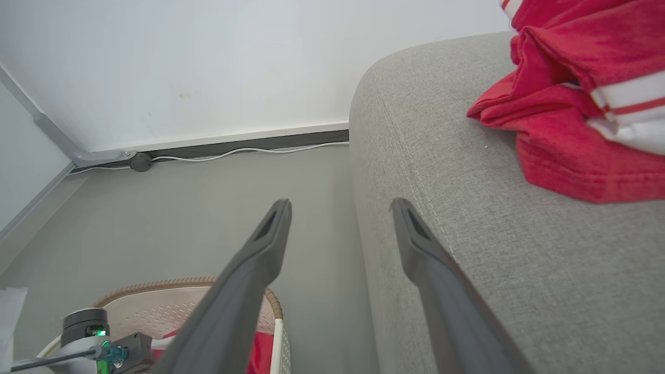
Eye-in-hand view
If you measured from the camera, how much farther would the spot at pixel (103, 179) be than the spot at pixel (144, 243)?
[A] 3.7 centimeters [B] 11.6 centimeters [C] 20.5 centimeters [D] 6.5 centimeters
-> [C]
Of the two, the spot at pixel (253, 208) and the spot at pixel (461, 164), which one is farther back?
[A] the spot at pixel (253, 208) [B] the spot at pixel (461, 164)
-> [A]
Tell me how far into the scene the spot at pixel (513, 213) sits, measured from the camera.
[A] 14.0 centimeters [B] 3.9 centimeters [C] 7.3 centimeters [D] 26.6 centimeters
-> [A]
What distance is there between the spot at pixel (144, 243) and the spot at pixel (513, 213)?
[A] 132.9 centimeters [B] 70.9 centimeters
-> [B]
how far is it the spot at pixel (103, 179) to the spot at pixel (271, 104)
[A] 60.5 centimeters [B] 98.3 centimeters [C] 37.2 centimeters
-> [A]
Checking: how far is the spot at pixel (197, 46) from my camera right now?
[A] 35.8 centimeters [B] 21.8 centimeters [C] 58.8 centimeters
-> [C]
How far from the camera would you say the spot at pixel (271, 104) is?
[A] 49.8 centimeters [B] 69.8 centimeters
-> [B]
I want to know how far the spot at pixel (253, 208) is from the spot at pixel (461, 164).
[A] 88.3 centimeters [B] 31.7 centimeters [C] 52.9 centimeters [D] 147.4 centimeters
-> [C]
